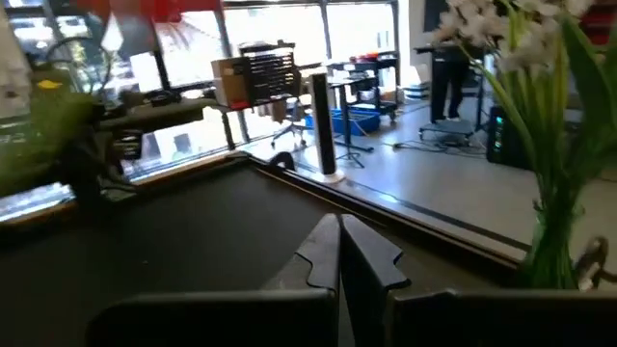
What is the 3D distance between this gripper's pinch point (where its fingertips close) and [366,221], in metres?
0.414

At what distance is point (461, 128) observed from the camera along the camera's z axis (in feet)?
11.007

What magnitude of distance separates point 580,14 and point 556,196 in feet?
0.426

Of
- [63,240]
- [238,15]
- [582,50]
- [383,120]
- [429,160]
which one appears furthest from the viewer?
[383,120]

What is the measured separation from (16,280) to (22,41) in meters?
3.158

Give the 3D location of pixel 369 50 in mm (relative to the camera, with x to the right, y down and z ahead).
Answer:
(870, -1960, 4957)

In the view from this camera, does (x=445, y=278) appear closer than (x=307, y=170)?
Yes

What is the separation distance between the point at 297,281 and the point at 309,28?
4795 millimetres

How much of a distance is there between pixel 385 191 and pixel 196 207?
2071 millimetres

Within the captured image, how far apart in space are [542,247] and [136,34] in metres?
1.371

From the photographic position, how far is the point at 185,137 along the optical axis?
3.268 meters

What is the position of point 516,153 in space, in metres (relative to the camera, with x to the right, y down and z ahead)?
(1.719, -0.172, 2.650)

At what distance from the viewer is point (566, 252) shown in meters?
0.262

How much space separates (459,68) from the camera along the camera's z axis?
11.060 feet

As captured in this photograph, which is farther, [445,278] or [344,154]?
[344,154]

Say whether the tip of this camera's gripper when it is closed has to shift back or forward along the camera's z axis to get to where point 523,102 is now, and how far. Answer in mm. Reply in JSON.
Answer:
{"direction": "forward", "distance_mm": 143}

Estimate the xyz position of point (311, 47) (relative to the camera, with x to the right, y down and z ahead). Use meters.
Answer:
(-0.044, -1.804, 4.461)

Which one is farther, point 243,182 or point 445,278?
point 243,182

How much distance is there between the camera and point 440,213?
84.24 inches

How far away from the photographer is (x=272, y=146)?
3.922 meters

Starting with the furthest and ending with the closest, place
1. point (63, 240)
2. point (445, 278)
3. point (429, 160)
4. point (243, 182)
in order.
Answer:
point (429, 160) → point (243, 182) → point (63, 240) → point (445, 278)

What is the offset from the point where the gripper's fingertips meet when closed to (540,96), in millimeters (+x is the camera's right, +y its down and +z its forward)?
(167, -79, 134)

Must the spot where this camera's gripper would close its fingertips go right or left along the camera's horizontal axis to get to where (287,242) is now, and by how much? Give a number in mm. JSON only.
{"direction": "left", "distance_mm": 53}

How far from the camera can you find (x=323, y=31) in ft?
14.767

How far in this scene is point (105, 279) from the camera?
1.474ft

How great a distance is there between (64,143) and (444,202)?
2.232 metres

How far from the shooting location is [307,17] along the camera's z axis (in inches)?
170.54
